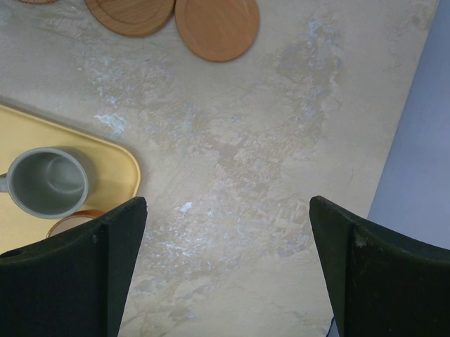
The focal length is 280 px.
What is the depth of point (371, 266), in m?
0.085
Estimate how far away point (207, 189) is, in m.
0.332
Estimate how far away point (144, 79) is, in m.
0.295
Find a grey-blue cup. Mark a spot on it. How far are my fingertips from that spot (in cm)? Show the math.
Where the fingertips would meet: pixel (227, 201), depth ≈ 15.0 cm
Grey-blue cup: pixel (49, 182), depth ≈ 28.5 cm
Ahead = object depth − fingertip depth = 28.5 − 15.0 = 13.5 cm
Right of the fingertips ≈ -18.7 cm
Down from the fingertips ≈ -0.5 cm
Distance = √(ahead² + right² + down²) = √(13.5² + (-18.7)² + (-0.5)²) = 23.1 cm
